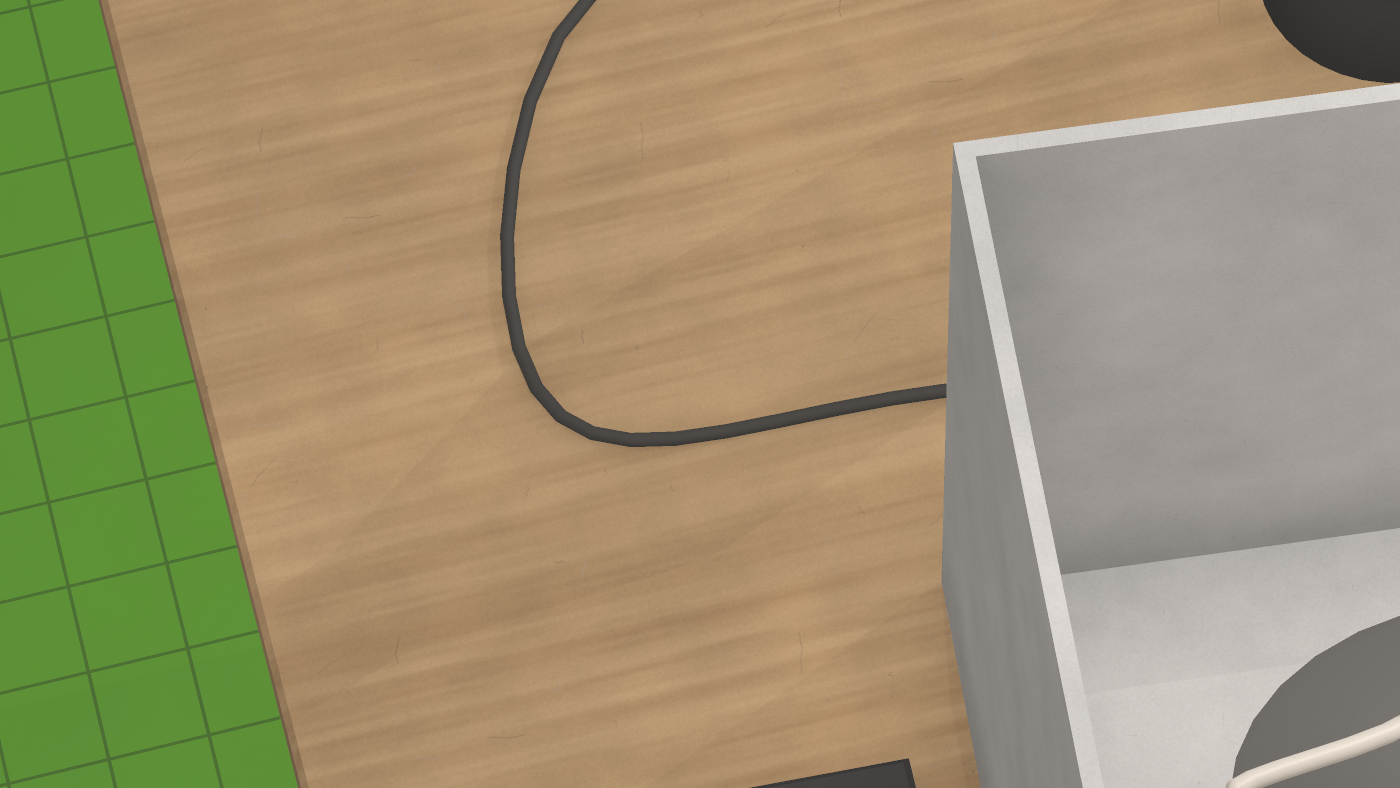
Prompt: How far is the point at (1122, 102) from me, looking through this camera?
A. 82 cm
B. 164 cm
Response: B

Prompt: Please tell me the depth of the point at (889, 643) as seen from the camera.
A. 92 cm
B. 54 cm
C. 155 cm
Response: C

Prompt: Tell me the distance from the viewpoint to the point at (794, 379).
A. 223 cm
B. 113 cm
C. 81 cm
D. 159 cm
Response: D

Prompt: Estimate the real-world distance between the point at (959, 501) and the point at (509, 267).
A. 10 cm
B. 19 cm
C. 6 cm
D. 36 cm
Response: B

